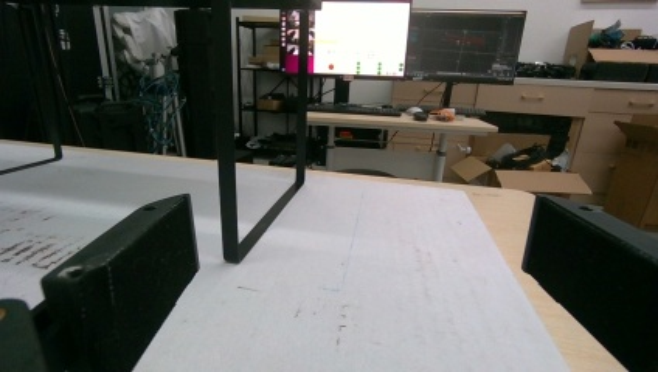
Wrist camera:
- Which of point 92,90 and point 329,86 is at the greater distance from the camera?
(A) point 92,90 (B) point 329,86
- (B)
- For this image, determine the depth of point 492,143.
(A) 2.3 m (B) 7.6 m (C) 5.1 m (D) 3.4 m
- (A)
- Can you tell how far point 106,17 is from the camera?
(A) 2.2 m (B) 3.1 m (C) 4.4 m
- (A)
